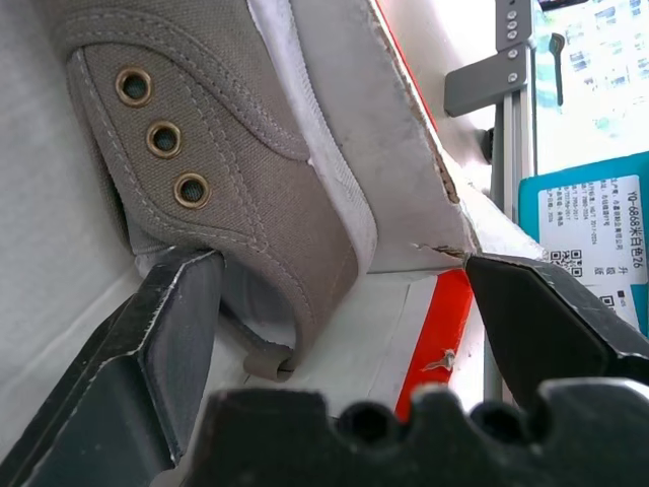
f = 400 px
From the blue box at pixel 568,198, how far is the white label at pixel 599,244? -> 2.8cm
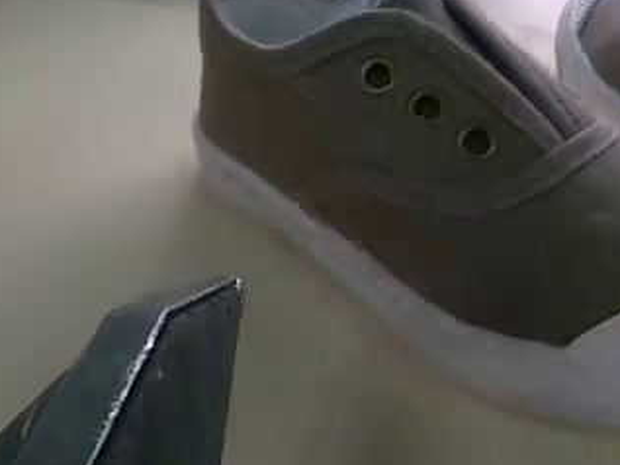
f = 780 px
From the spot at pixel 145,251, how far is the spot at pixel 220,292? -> 9.6cm
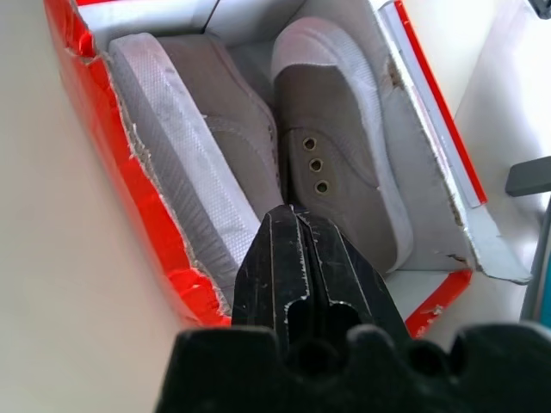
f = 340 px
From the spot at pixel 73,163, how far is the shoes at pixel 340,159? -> 13.4cm
